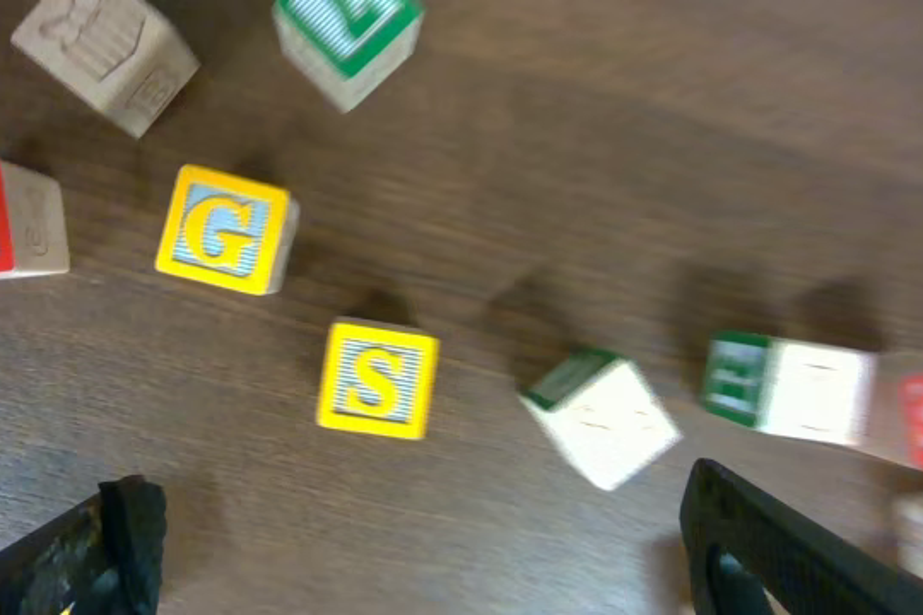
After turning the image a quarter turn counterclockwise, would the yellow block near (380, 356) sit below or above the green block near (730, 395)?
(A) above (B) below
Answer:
B
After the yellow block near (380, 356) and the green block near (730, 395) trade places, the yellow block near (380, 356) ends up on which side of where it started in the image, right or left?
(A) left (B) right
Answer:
B
